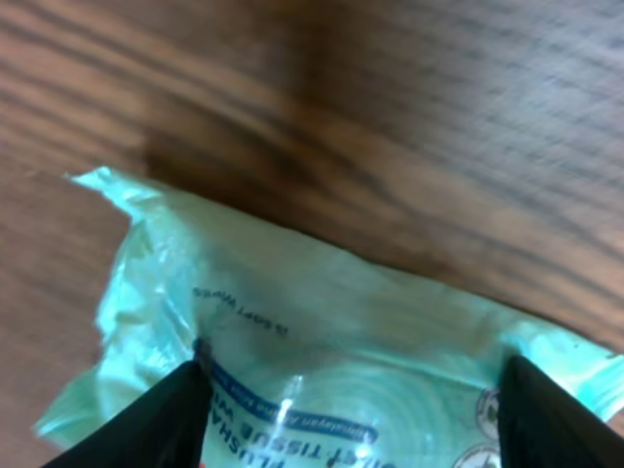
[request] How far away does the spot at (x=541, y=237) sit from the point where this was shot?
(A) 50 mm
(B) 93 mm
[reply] (B) 93 mm
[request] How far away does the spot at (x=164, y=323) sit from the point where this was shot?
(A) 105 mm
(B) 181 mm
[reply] (A) 105 mm
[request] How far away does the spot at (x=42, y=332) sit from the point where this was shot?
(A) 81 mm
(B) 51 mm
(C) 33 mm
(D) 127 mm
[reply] (D) 127 mm
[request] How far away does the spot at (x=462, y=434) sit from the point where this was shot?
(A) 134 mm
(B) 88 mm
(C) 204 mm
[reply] (B) 88 mm
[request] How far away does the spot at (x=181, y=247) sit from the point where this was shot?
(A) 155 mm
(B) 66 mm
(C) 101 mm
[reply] (C) 101 mm
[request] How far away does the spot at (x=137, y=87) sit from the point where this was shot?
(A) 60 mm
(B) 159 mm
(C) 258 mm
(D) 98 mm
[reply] (D) 98 mm
